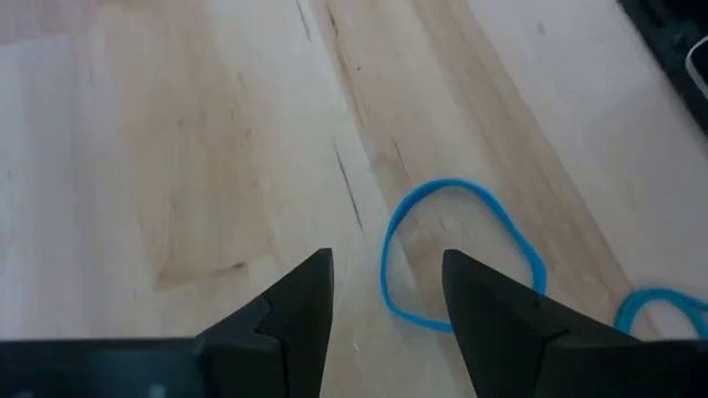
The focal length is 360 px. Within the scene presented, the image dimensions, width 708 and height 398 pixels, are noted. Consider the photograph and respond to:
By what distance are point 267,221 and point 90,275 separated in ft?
0.214

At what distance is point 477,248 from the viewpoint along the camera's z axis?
0.135 metres

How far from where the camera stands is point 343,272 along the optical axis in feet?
0.429

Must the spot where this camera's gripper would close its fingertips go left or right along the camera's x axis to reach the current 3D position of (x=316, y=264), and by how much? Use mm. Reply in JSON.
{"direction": "left", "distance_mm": 21}

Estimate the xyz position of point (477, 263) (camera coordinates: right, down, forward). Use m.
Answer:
(0.032, 0.016, 0.094)

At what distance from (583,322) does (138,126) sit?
0.160 meters

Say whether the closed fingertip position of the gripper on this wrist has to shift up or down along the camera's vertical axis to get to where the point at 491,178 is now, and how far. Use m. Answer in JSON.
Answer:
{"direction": "up", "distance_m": 0.029}

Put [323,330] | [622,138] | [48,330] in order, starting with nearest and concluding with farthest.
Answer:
[323,330]
[48,330]
[622,138]

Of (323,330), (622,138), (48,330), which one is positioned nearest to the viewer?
(323,330)

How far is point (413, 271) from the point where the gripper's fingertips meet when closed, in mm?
25

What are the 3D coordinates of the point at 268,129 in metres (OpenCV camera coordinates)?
(-0.036, -0.029, 0.145)

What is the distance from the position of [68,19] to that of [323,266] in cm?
16.6

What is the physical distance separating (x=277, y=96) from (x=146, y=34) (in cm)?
6.6

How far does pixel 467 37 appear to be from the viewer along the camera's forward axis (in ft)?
0.530

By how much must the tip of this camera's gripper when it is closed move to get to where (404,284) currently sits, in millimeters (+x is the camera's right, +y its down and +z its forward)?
(7, 11, 21)

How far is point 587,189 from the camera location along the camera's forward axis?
143mm

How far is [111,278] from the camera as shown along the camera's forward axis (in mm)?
127

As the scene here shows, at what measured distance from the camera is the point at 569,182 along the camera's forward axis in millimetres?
144

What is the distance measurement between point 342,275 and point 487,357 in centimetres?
6.3

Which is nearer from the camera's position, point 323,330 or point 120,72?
point 323,330

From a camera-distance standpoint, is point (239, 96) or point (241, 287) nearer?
point (241, 287)

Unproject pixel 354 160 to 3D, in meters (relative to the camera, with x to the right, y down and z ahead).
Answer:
(-0.001, -0.017, 0.143)

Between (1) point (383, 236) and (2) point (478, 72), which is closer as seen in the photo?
(1) point (383, 236)

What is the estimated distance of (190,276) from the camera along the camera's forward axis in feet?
0.421

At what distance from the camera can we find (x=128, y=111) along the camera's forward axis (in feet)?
0.477

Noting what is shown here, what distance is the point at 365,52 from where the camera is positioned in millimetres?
157
